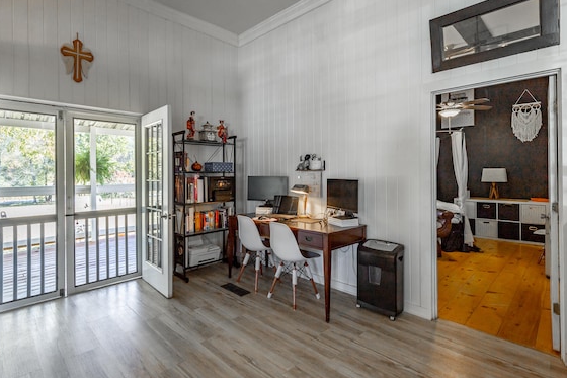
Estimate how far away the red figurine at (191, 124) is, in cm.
398.0
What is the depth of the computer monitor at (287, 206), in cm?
384.0
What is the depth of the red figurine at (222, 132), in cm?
429.7
